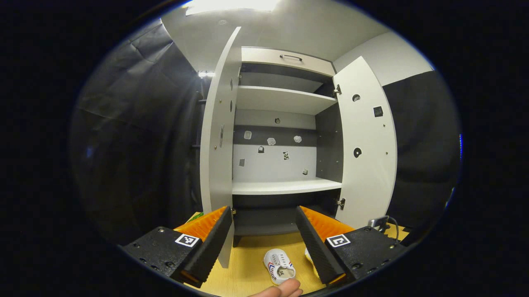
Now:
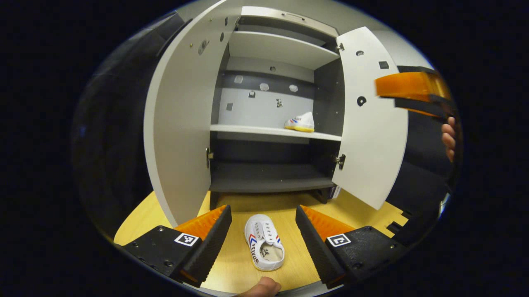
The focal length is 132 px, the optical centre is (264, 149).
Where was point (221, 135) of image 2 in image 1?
hidden
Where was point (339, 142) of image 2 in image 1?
[339, 189]
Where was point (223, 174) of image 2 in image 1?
[243, 221]
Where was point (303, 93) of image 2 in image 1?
[306, 142]
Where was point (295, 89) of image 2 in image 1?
[299, 139]
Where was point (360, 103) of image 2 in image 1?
[356, 154]
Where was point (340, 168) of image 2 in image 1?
[341, 209]
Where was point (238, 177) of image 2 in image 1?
[256, 224]
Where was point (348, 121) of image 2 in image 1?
[346, 171]
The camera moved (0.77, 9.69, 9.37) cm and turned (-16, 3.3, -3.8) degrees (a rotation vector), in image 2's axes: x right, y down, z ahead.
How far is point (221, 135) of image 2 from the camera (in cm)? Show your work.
In image 1: hidden, so can't triangulate
Depth: about 57.2 cm
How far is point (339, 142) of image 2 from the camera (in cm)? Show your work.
In image 1: (339, 189)
Lens distortion: too large to triangulate
Depth: about 43.1 cm
